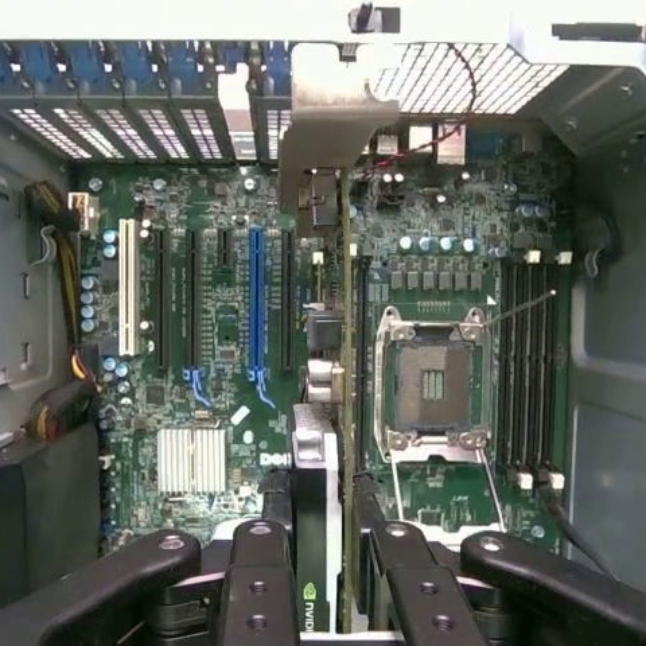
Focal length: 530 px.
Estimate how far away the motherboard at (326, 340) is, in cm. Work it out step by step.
Physical span ≈ 31.6 cm
Opposite edges: (84, 341), (564, 340)
Span in pixels = sqrt((564 - 84)^2 + (341 - 340)^2) = 480 px
Distance from the camera = focal length * physical span / span in pixels = 530 * 31.6 / 480 = 34.9 cm
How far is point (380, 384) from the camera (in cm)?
34.8
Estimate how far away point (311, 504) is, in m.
0.129
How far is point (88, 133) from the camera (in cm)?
28.3
